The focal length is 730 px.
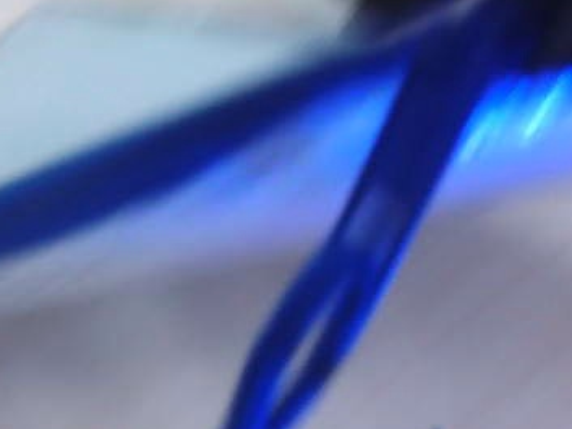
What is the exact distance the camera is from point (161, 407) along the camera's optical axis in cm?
26.7

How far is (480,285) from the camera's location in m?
0.300

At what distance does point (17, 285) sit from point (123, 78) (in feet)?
0.388

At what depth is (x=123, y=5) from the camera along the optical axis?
38.4cm

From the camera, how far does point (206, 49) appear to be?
0.368 metres

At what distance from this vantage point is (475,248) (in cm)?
31.0

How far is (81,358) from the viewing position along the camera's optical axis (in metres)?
0.275

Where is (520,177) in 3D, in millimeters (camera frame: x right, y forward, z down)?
(102, 330, -17)

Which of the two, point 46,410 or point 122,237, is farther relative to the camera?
point 122,237

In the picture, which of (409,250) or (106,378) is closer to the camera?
(106,378)

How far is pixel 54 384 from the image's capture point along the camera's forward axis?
26.9cm

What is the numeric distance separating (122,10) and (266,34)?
0.259 feet

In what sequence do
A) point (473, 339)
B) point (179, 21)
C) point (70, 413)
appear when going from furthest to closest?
1. point (179, 21)
2. point (473, 339)
3. point (70, 413)

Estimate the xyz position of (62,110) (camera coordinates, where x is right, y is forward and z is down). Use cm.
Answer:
(-10.6, 34.1, -4.9)

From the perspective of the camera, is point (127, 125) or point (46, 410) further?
point (127, 125)

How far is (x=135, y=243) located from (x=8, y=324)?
5.8cm

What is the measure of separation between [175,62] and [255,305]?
0.139 m

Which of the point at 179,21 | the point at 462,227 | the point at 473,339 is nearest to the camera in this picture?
the point at 473,339

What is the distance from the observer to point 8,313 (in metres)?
0.283

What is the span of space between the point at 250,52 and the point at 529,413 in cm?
20.7

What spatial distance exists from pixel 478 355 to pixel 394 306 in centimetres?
3.5

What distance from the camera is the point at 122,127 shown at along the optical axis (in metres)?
0.339

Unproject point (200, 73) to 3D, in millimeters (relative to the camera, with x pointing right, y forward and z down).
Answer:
(-42, 358, -70)
